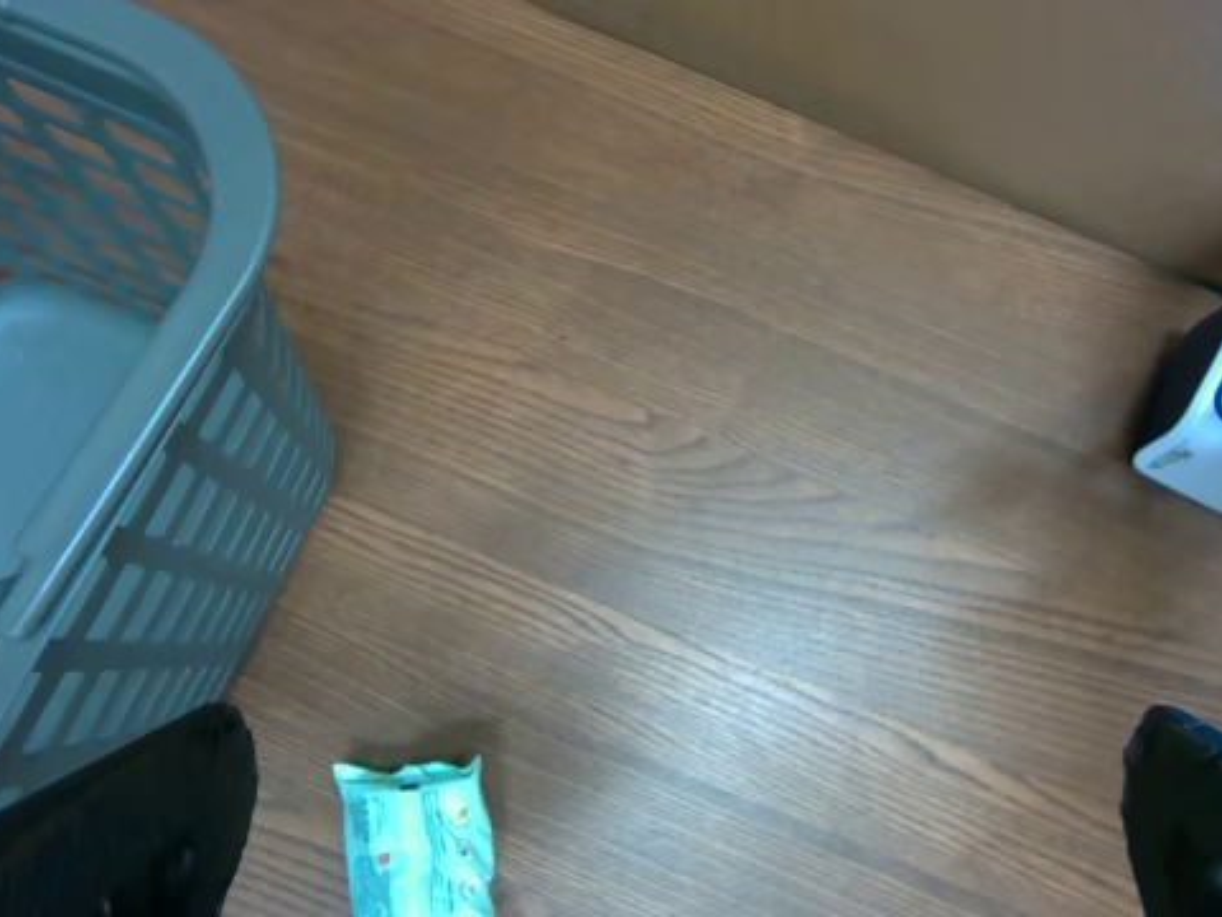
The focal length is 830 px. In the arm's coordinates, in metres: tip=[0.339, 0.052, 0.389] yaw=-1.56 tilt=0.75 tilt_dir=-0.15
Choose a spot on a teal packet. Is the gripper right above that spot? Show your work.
Teal packet: pixel (416, 811)
Where the gripper would land: (576, 710)
Gap right in the picture ≈ -0.079 m
Gap up in the picture ≈ -0.049 m
Picture right, in the arm's axes = (cos(yaw), sin(yaw)) = (cos(-1.56), sin(-1.56)) = (0.011, -1.000)
Picture up, in the arm's axes = (-sin(yaw), cos(yaw)) = (1.000, 0.011)
Move = gap right × picture right + gap up × picture up = -0.079 × (0.011, -1.000) + (-0.049) × (1.000, 0.011) = (-0.050, 0.078) m
Target = tip + move = (0.339, 0.052) + (-0.050, 0.078) = (0.289, 0.130) m
Distance to move = √((-0.050)² + 0.078²) = 0.093 m
Lined up (within 0.02 m)? 0.093 ≥ 0.02, so no
